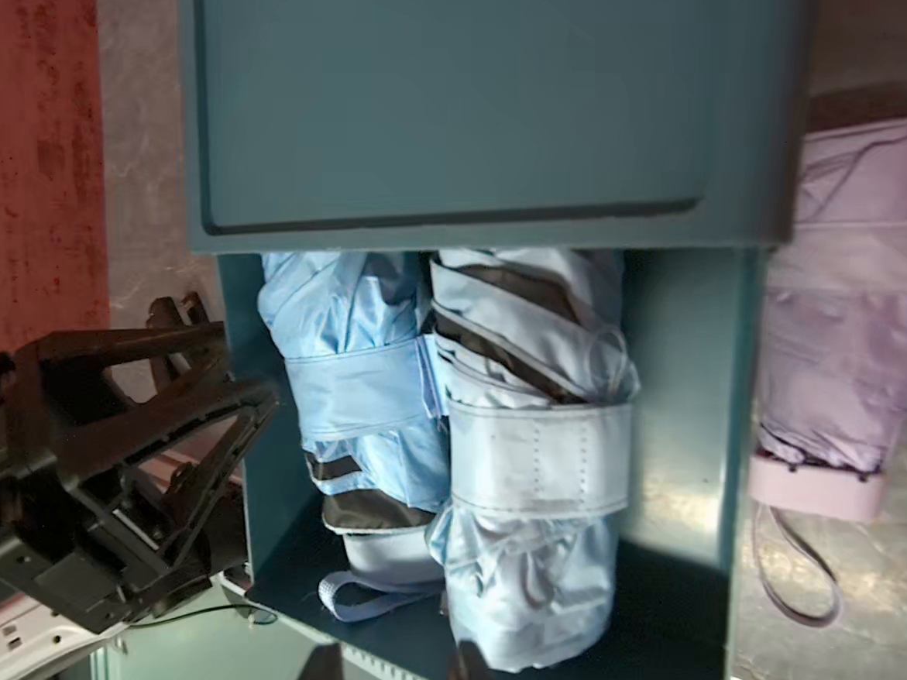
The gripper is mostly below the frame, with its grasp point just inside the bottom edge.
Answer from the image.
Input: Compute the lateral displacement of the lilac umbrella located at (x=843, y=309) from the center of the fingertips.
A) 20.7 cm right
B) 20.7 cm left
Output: A) 20.7 cm right
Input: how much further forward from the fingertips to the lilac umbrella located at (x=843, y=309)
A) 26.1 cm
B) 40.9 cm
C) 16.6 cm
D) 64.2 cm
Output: C) 16.6 cm
